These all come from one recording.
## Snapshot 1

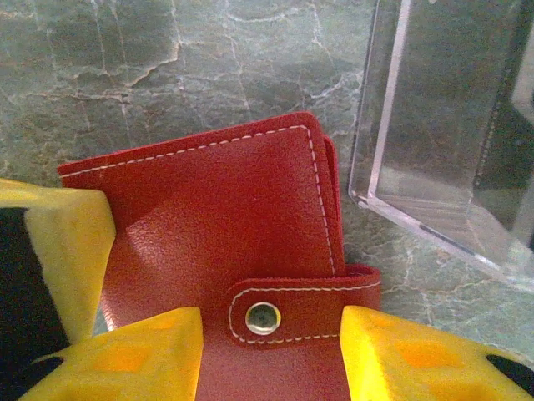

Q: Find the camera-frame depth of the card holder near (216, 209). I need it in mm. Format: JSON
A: {"estimate_mm": 88}
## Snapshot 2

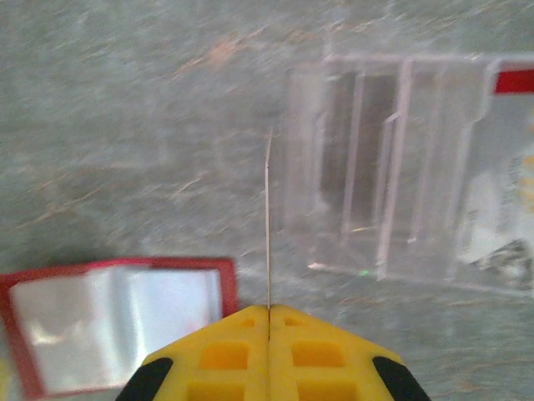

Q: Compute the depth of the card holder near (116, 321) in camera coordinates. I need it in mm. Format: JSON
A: {"estimate_mm": 228}
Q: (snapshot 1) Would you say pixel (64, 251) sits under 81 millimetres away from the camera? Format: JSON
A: {"estimate": true}
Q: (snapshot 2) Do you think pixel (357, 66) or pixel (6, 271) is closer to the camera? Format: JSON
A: {"estimate": "pixel (357, 66)"}
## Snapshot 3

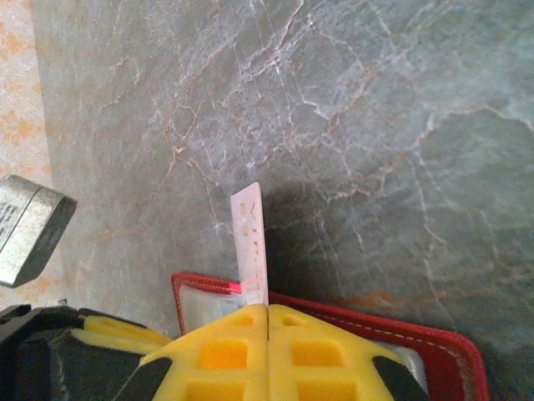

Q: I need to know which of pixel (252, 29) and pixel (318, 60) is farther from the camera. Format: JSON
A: {"estimate": "pixel (252, 29)"}
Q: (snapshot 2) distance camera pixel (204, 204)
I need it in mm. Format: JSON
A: {"estimate_mm": 212}
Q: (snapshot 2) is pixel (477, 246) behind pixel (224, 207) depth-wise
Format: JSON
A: {"estimate": false}
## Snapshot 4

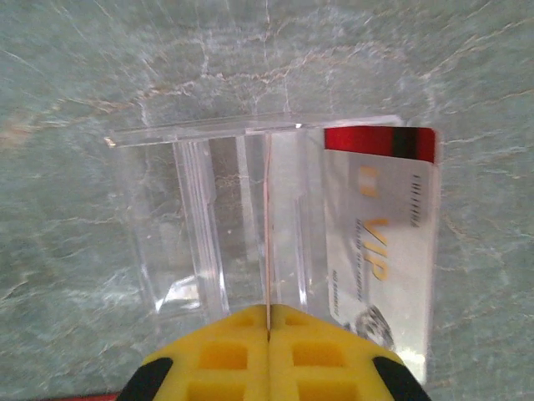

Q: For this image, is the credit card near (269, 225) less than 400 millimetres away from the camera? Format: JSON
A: {"estimate": true}
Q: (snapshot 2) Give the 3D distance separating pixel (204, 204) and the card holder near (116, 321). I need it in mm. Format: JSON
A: {"estimate_mm": 107}
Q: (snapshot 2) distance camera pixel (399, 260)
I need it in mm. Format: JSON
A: {"estimate_mm": 215}
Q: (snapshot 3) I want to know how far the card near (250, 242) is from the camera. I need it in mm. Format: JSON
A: {"estimate_mm": 120}
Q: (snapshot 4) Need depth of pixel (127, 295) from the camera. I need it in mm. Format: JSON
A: {"estimate_mm": 181}
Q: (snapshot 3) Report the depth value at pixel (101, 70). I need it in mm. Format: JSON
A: {"estimate_mm": 259}
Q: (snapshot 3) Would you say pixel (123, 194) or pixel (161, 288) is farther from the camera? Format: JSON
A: {"estimate": "pixel (123, 194)"}
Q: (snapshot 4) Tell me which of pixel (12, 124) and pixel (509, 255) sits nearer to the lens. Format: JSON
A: {"estimate": "pixel (12, 124)"}
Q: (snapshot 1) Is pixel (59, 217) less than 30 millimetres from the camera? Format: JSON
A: {"estimate": false}
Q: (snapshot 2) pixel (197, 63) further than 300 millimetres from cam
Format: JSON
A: {"estimate": false}
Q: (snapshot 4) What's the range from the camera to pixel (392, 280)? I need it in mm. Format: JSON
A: {"estimate_mm": 119}
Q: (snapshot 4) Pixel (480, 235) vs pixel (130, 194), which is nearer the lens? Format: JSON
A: {"estimate": "pixel (130, 194)"}
